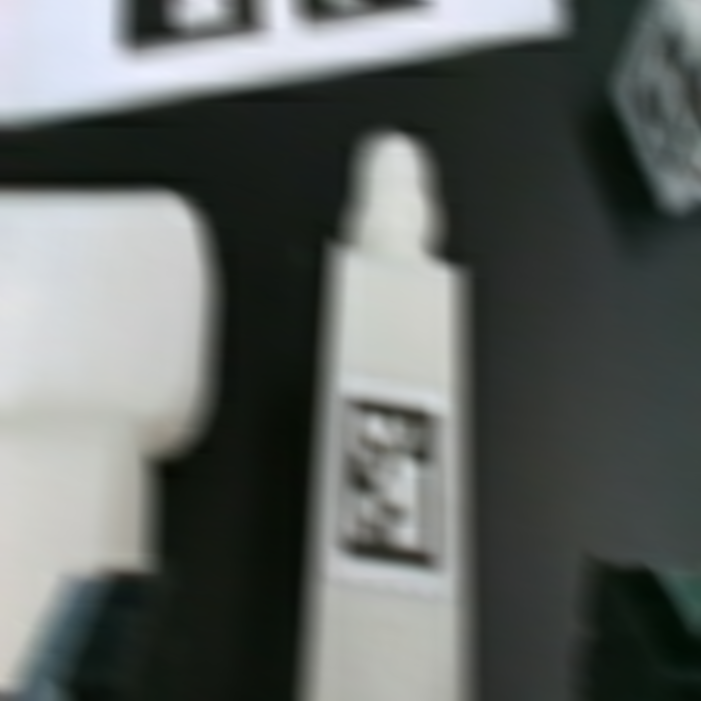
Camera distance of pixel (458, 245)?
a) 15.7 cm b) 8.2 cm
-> a) 15.7 cm
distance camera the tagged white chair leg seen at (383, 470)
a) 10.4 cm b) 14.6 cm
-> a) 10.4 cm
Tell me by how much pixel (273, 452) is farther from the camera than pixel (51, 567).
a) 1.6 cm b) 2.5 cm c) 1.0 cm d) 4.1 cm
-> d) 4.1 cm
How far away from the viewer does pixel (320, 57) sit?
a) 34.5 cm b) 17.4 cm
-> b) 17.4 cm
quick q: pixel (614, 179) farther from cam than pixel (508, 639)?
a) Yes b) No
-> a) Yes
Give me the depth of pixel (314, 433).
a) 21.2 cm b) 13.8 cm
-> b) 13.8 cm
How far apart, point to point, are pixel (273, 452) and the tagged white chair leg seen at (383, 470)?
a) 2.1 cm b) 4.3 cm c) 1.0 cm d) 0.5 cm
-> b) 4.3 cm
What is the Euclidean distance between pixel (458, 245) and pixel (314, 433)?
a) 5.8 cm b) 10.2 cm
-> a) 5.8 cm
